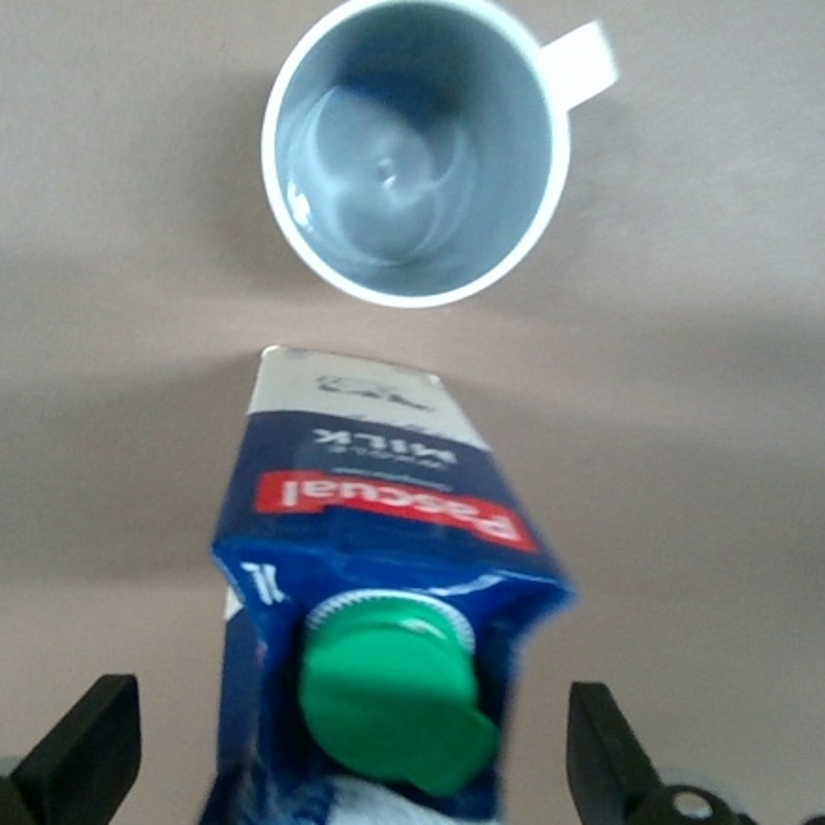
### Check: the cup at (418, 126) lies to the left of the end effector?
Nope.

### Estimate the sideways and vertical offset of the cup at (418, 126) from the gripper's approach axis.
17 millimeters right; 174 millimeters up.

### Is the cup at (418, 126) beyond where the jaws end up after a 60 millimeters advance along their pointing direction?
Yep.

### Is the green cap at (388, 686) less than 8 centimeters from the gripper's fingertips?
Yep.

